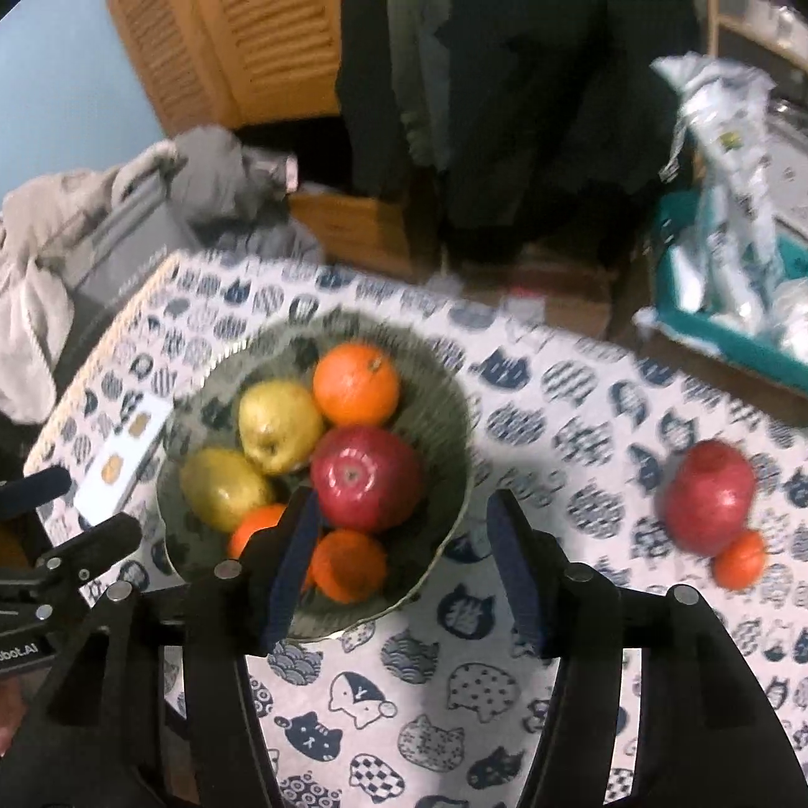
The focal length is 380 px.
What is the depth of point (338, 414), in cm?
26.2
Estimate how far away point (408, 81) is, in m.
0.362
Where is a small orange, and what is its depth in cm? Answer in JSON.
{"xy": [357, 385], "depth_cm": 25.6}
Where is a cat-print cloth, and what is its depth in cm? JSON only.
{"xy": [426, 705], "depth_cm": 17.6}
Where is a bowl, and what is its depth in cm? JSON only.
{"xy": [430, 419], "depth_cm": 28.4}
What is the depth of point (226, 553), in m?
0.270
